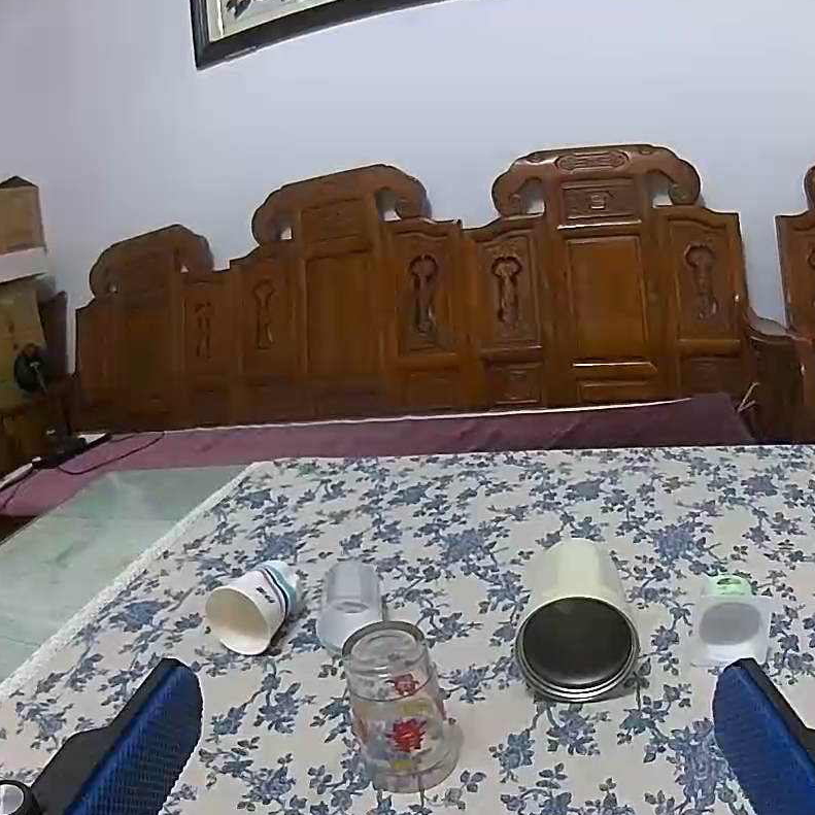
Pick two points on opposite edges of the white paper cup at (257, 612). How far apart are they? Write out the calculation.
Physical size ≈ 6.1 cm
Edge pixels: (238, 578), (272, 637)
Apparent size = √((272 − 238)² + (637 − 578)²) = 68 px
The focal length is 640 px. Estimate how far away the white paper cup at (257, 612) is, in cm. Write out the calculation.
Depth = focal length × physical size ÷ apparent size = 640 × 6.1 ÷ 68 = 57.4 cm
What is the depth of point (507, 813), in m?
0.367
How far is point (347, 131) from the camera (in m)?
1.541
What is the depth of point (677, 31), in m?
1.237
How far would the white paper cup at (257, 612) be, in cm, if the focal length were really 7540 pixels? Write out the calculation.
Depth = focal length × physical size ÷ apparent size = 7540 × 6.1 ÷ 68 = 676.4 cm
